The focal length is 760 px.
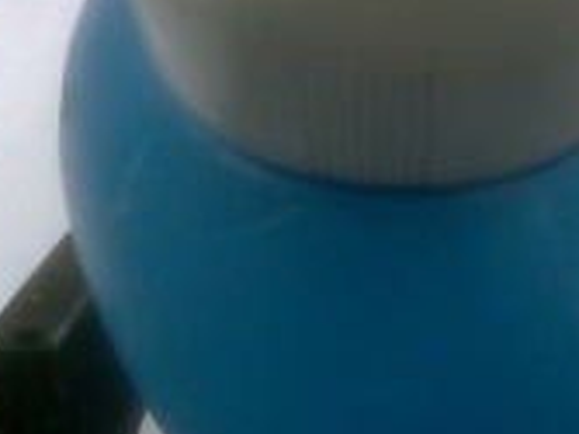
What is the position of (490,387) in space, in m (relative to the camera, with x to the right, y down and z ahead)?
(0.016, 0.014, 0.060)

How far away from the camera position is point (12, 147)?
27.5 cm

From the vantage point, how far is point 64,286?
84 mm

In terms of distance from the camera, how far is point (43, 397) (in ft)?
0.244

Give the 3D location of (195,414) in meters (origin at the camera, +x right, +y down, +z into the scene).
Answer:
(-0.008, 0.017, 0.065)

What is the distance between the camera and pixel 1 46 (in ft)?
1.000

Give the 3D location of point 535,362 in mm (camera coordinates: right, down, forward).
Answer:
(20, 12, 60)

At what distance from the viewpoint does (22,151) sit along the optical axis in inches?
10.79

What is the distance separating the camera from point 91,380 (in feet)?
0.265

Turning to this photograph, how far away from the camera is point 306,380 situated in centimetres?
6.2

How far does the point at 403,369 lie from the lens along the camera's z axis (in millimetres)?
60

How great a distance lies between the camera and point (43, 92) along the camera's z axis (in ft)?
0.949
